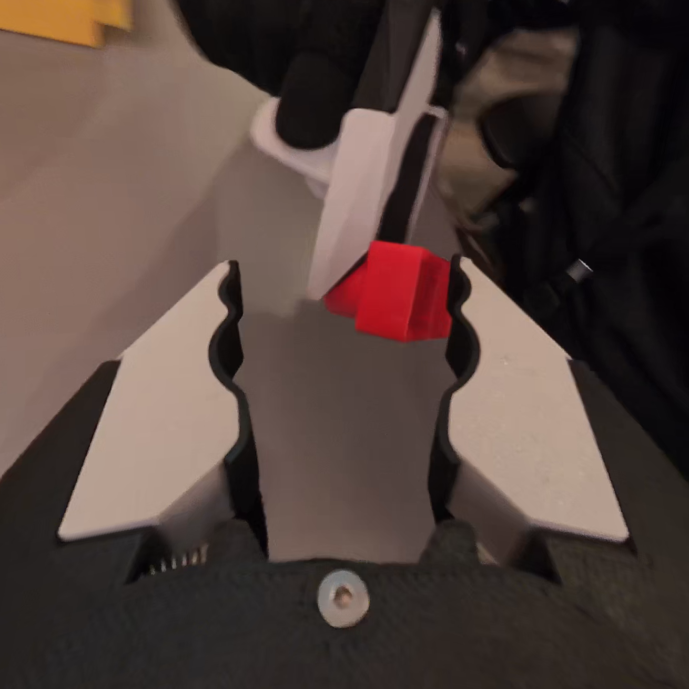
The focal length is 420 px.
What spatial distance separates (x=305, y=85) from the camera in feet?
0.44

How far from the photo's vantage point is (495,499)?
0.07 meters

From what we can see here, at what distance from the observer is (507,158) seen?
37.7 centimetres

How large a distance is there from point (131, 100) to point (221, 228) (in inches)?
4.39

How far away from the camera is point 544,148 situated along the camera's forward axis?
388 mm

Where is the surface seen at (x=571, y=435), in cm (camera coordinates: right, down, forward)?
(4.0, 1.5, 7.5)

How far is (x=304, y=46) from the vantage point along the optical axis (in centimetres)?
13.0

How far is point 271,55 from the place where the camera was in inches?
6.12

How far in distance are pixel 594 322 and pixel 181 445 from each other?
340 mm

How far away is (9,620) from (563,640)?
64 millimetres

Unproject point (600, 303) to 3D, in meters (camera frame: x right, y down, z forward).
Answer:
(0.194, -0.035, 0.318)

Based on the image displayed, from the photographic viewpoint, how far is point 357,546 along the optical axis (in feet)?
0.98

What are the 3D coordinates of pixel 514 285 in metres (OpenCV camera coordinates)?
(0.167, -0.062, 0.408)

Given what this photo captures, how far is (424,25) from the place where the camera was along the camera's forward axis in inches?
4.74

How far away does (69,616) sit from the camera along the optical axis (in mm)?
55
